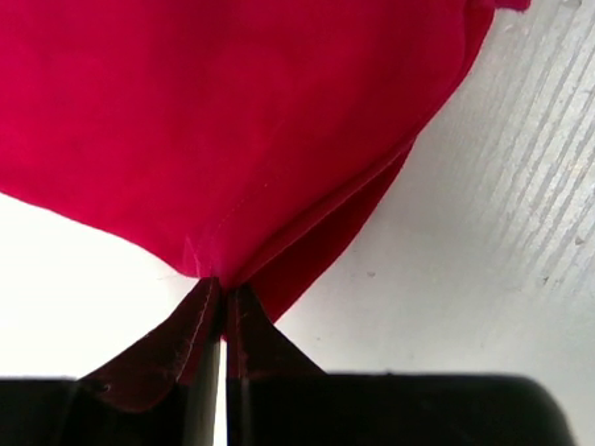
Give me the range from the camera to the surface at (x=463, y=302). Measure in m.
Approximately 0.179 m.
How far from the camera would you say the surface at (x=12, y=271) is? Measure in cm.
Approximately 23.7 cm.
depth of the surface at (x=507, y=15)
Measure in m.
Approximately 0.144 m.
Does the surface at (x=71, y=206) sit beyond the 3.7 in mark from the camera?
Yes.
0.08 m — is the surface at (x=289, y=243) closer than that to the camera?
No.
